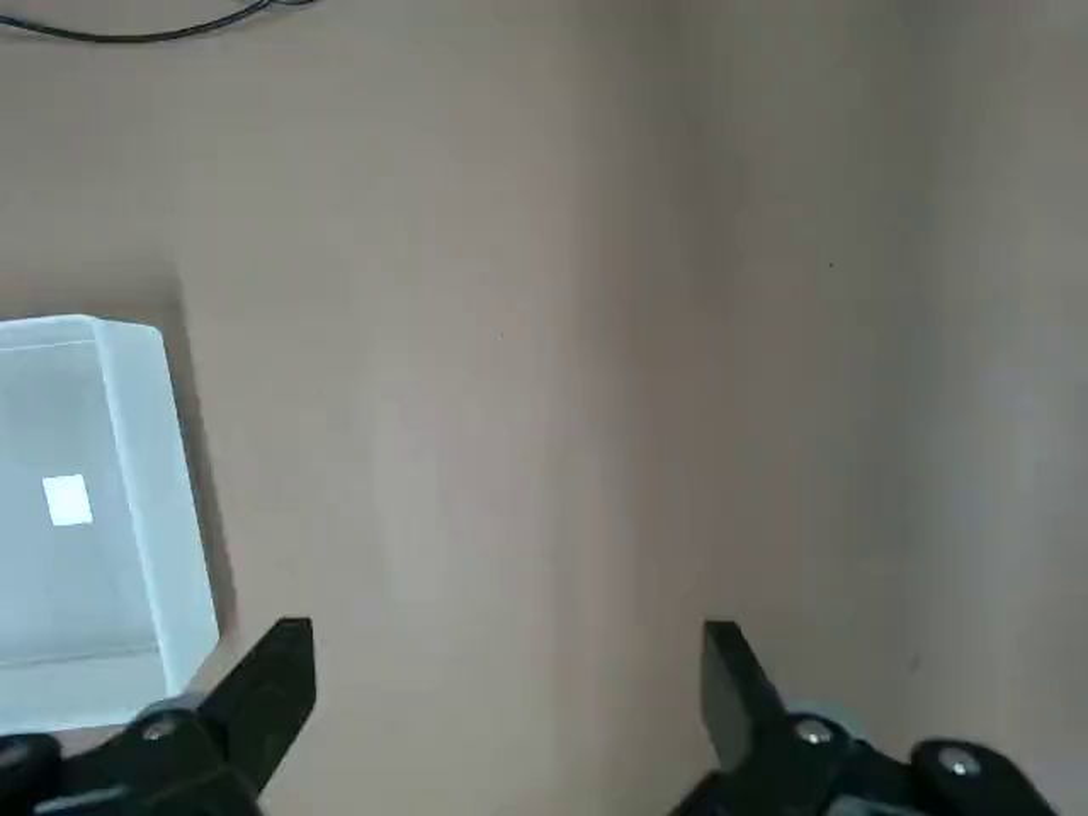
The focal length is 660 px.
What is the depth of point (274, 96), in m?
0.554
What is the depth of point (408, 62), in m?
0.553
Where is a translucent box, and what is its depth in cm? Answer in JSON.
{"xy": [107, 616], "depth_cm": 60.5}
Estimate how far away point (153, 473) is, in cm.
52.9
